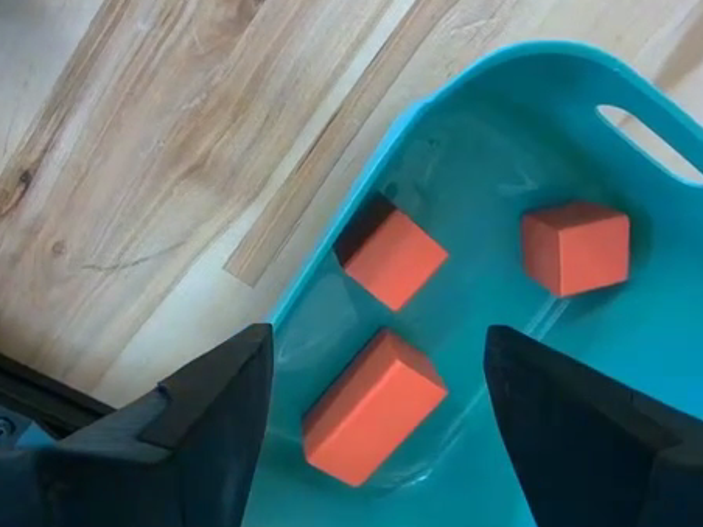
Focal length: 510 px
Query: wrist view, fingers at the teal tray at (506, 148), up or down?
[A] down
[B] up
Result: [B] up
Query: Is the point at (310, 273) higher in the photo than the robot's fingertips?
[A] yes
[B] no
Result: [A] yes
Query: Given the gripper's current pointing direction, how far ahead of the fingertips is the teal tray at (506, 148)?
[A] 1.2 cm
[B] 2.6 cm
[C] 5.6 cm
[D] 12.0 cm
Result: [D] 12.0 cm
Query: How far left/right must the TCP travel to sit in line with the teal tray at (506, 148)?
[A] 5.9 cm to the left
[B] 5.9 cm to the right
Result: [B] 5.9 cm to the right
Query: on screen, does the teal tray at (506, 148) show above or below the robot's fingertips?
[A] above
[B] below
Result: [A] above
